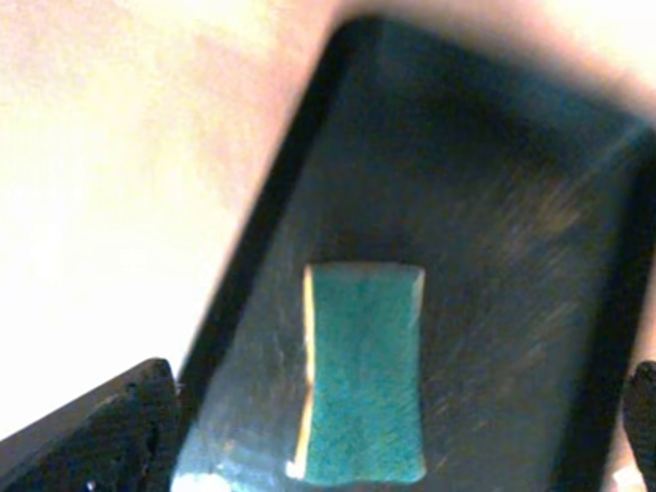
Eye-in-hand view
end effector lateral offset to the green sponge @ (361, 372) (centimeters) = 1.9 left
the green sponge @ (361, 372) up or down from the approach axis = down
